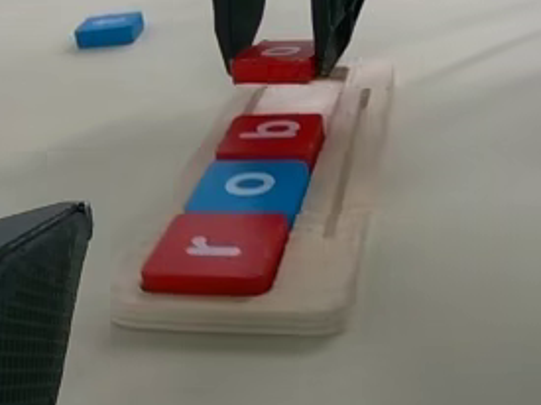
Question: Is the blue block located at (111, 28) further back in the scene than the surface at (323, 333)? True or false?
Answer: true

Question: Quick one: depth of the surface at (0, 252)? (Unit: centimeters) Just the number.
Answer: 7.7

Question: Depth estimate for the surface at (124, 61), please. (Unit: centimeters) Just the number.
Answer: 40.8

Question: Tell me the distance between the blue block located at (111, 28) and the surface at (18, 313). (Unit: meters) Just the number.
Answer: 0.374

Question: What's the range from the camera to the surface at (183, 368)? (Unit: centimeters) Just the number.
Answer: 18.7

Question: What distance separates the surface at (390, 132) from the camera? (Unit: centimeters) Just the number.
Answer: 29.1

